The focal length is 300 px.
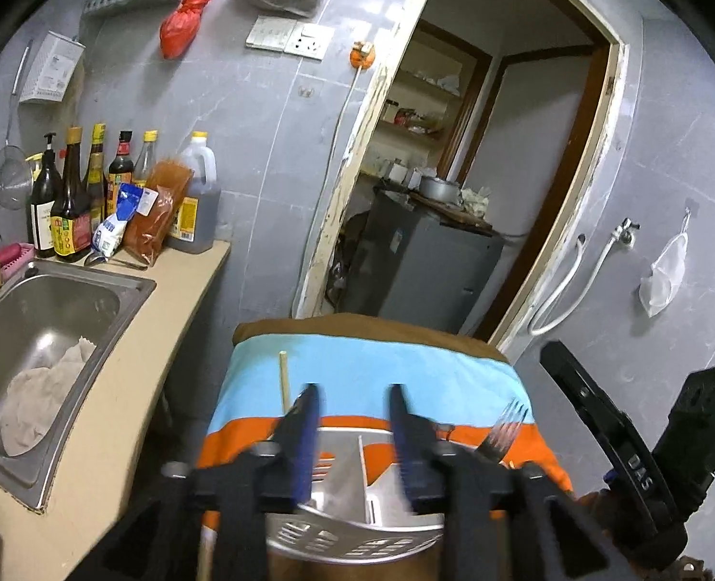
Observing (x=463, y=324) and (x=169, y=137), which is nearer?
(x=169, y=137)

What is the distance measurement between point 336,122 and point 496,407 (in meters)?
0.64

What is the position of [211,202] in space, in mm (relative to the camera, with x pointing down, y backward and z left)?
(-185, -534, 295)

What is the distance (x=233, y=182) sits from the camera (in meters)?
0.59

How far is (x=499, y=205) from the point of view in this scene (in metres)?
1.36

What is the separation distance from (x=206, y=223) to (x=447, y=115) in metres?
1.88

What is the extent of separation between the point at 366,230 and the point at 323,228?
2.872 ft

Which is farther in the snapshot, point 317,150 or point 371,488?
point 317,150

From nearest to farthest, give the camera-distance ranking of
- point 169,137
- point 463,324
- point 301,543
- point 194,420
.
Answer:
point 301,543 < point 169,137 < point 194,420 < point 463,324

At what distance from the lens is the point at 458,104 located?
5.422ft

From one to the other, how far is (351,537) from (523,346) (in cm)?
107.8

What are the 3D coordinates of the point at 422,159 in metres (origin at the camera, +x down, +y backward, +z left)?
(-0.939, -1.930, -0.458)

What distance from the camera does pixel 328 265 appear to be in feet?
2.45

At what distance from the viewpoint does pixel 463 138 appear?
1.71 m

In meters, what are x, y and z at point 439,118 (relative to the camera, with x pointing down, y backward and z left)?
(-1.220, -1.775, -0.572)

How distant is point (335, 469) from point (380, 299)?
3.650 ft

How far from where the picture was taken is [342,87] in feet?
1.73

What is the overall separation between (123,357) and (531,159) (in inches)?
62.79

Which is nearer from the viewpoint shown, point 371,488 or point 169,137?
point 371,488

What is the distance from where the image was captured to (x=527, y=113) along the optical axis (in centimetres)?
117.0

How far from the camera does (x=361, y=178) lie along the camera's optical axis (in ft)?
6.15

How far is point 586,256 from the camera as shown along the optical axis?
2.594ft

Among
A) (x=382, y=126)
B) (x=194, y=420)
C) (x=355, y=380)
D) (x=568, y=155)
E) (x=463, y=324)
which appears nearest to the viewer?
(x=355, y=380)
